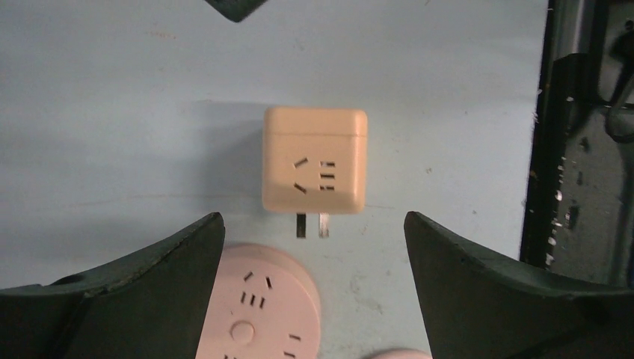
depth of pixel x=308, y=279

225 millimetres

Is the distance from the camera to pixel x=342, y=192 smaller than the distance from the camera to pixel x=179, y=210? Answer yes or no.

yes

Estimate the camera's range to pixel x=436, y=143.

226 millimetres

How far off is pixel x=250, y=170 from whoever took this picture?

229 millimetres

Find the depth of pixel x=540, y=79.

224 millimetres

